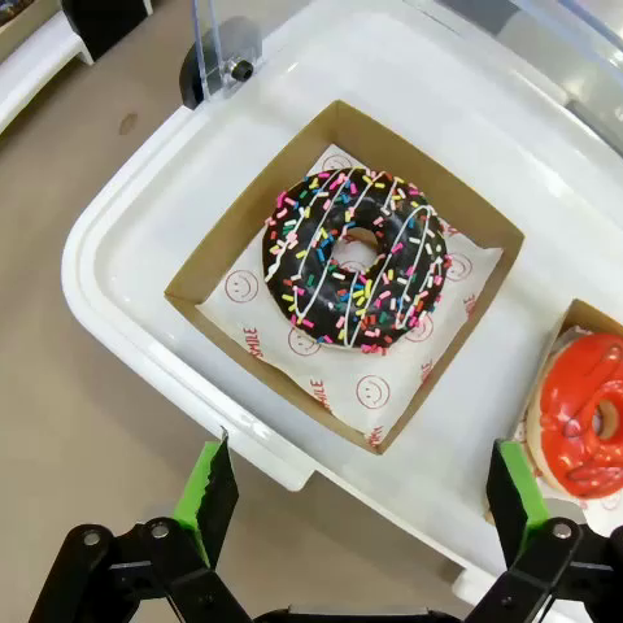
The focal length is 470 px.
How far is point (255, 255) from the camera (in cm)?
24.0
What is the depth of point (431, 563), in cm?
24.3
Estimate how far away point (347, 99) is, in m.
0.270
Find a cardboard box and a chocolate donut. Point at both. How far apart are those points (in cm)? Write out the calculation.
Cardboard box: pixel (340, 123), depth: about 24.5 cm
Chocolate donut: pixel (345, 308), depth: about 21.5 cm
Gap across the image: about 10.3 cm
Depth gap = 24.5 - 21.5 = 3.0 cm
Total distance = sqrt(gap across the image^2 + depth gap^2) = sqrt(10.3^2 + 3.0^2) = 10.7 cm
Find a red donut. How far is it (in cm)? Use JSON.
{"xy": [593, 415], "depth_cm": 23.1}
